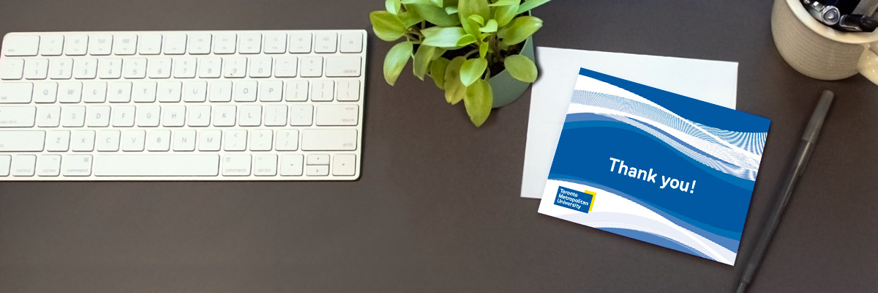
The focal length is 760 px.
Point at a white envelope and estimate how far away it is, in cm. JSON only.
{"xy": [618, 66], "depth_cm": 49.3}
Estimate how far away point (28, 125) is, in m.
0.50
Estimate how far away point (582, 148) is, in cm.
47.8
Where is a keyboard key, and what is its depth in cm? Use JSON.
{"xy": [157, 165], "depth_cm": 49.1}
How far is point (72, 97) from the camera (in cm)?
50.4
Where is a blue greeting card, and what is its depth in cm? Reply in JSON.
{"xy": [655, 167], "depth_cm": 47.2}
